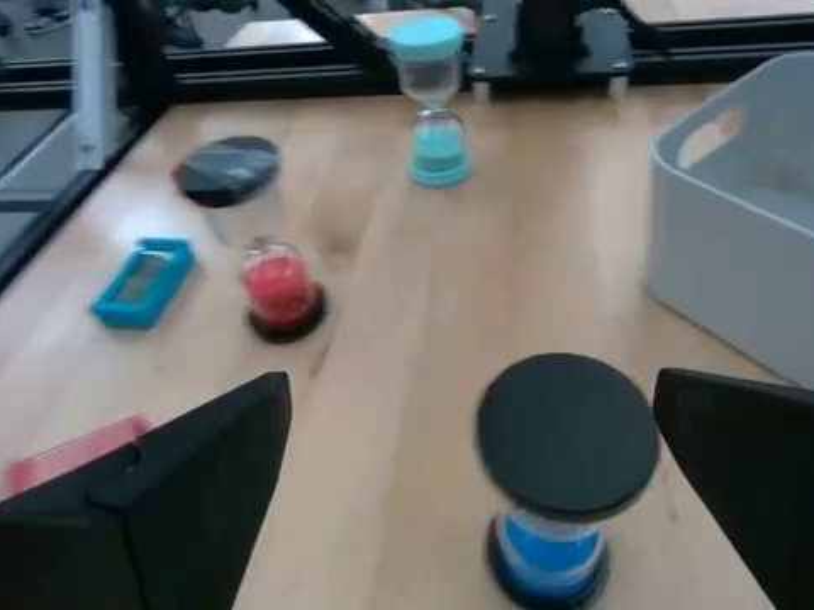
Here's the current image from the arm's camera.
To grab the red sand timer @ 285,295, should the gripper head right or left in the camera's view? -> left
In normalised coordinates running from -1 at the right edge to +1 at the left edge, is the grey bin @ 809,200's horizontal coordinate positive or negative? -> negative
From the camera's perspective, if the gripper moves sideways to knock the red sand timer @ 285,295 aside, is the gripper side closest to the red sand timer @ 285,295 its right or left? -> left
